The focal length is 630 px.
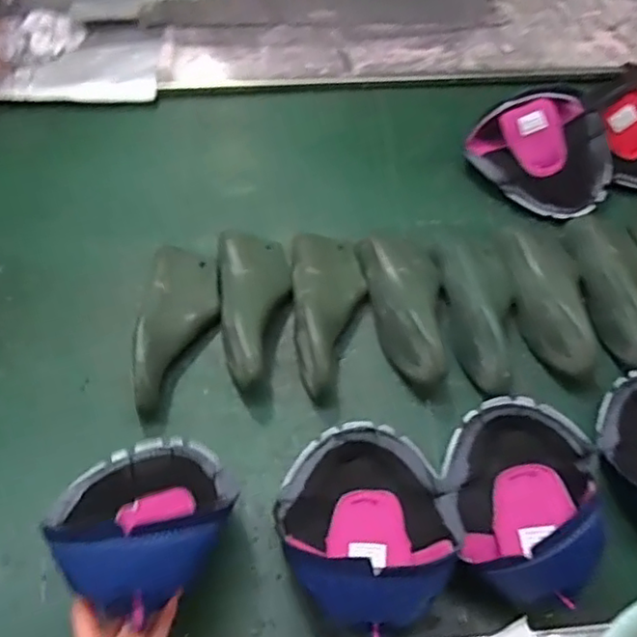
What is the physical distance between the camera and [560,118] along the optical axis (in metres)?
0.875

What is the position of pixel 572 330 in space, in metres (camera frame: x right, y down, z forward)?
(0.289, 0.014, 0.721)

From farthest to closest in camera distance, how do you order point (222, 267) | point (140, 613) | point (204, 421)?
point (222, 267) → point (204, 421) → point (140, 613)

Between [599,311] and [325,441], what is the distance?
1.247 ft

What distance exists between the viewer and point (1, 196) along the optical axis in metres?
0.931

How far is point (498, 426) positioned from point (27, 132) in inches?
31.28

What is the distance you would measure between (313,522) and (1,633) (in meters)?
0.327

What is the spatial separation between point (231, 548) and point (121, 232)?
1.753ft

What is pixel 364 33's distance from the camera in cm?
100.3

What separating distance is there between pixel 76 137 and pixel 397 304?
55.9cm

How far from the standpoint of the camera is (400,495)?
69.1 centimetres

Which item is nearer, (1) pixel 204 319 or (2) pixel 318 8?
(1) pixel 204 319

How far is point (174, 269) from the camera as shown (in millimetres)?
784

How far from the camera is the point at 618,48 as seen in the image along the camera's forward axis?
3.293ft

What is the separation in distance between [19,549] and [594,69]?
1014 mm

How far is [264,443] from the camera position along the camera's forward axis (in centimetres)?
70.7

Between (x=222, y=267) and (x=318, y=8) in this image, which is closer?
(x=222, y=267)

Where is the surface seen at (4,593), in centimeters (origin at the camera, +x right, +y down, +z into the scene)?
(-31.7, 27.7, 64.6)

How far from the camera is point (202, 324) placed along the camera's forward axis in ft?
2.459

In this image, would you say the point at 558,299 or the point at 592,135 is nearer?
the point at 558,299

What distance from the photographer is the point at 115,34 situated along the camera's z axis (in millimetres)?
988

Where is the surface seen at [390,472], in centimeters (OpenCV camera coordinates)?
(7.9, 16.8, 69.5)

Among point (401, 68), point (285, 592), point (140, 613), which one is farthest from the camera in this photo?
point (401, 68)
